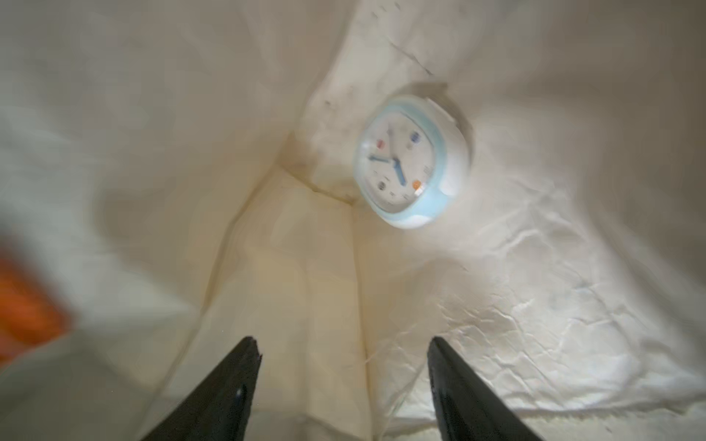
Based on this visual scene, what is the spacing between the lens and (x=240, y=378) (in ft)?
0.264

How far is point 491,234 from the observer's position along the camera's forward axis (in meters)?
0.171

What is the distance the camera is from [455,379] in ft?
0.242

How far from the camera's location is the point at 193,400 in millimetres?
65

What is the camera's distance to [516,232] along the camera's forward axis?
0.513ft

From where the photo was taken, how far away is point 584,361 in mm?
126

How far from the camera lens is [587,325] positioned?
0.417ft

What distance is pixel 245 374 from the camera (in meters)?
0.085

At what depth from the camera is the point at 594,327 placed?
0.411ft
